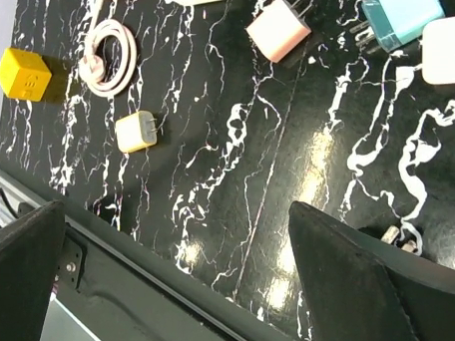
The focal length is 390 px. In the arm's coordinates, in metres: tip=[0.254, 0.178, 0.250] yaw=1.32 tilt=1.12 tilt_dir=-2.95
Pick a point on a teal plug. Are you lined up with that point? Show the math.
Teal plug: pixel (401, 9)
Where the gripper would land if it went straight down: (364, 195)
Error right in the image: about 0.042 m
Error up in the image: about 0.138 m
Image right, in the arm's axes = (cos(yaw), sin(yaw)) = (cos(1.32), sin(1.32)) = (0.248, 0.969)
Image up, in the arm's axes = (-sin(yaw), cos(yaw)) = (-0.969, 0.248)
Move = error right * image right + error up * image up = 0.042 * (0.248, 0.969) + 0.138 * (-0.969, 0.248) = (-0.123, 0.075) m
Target = tip + move = (0.254, 0.178) + (-0.123, 0.075) = (0.131, 0.253) m
Distance to move = sqrt((-0.123)^2 + 0.075^2) = 0.144 m
Lined up (within 0.02 m)? 0.144 >= 0.02, so no
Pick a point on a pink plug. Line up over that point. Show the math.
Pink plug: pixel (278, 28)
Where the gripper would land if it went straight down: (364, 195)
Error right in the image: about -0.056 m
Error up in the image: about 0.151 m
Image right, in the arm's axes = (cos(yaw), sin(yaw)) = (cos(1.32), sin(1.32)) = (0.248, 0.969)
Image up, in the arm's axes = (-sin(yaw), cos(yaw)) = (-0.969, 0.248)
Move = error right * image right + error up * image up = -0.056 * (0.248, 0.969) + 0.151 * (-0.969, 0.248) = (-0.160, -0.017) m
Target = tip + move = (0.254, 0.178) + (-0.160, -0.017) = (0.094, 0.161) m
Distance to move = sqrt((-0.160)^2 + (-0.017)^2) = 0.161 m
Lined up already (within 0.02 m)? 0.161 >= 0.02, so no
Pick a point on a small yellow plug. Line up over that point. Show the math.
Small yellow plug: pixel (135, 130)
Where the gripper would land if it went straight down: (364, 195)
Error right in the image: about -0.249 m
Error up in the image: about 0.079 m
Image right, in the arm's axes = (cos(yaw), sin(yaw)) = (cos(1.32), sin(1.32)) = (0.248, 0.969)
Image up, in the arm's axes = (-sin(yaw), cos(yaw)) = (-0.969, 0.248)
Move = error right * image right + error up * image up = -0.249 * (0.248, 0.969) + 0.079 * (-0.969, 0.248) = (-0.138, -0.222) m
Target = tip + move = (0.254, 0.178) + (-0.138, -0.222) = (0.116, -0.044) m
Distance to move = sqrt((-0.138)^2 + (-0.222)^2) = 0.261 m
Lined up already (within 0.02 m)? 0.261 >= 0.02, so no
